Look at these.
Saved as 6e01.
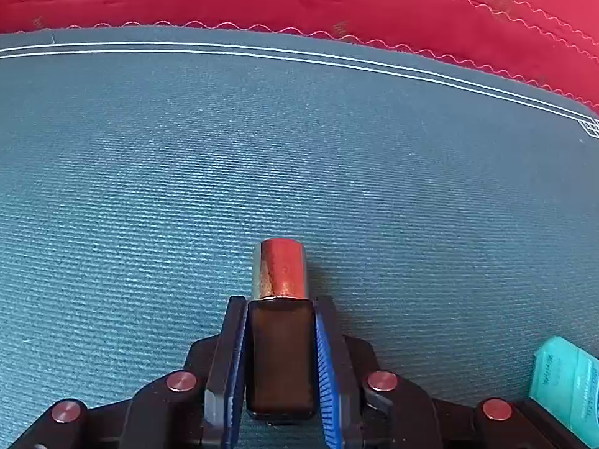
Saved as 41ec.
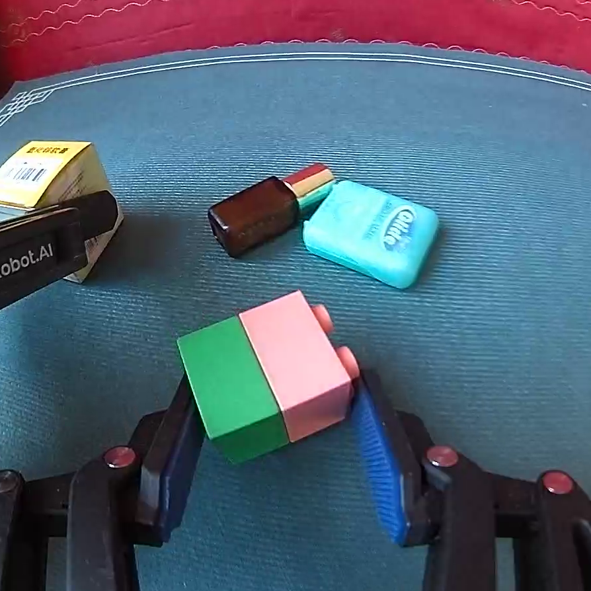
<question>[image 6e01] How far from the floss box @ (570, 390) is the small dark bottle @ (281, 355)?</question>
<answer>The segment joining the small dark bottle @ (281, 355) and the floss box @ (570, 390) has a length of 11.6 centimetres.</answer>
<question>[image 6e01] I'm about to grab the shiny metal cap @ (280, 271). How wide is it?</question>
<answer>For the shiny metal cap @ (280, 271), the width is 1.5 centimetres.</answer>
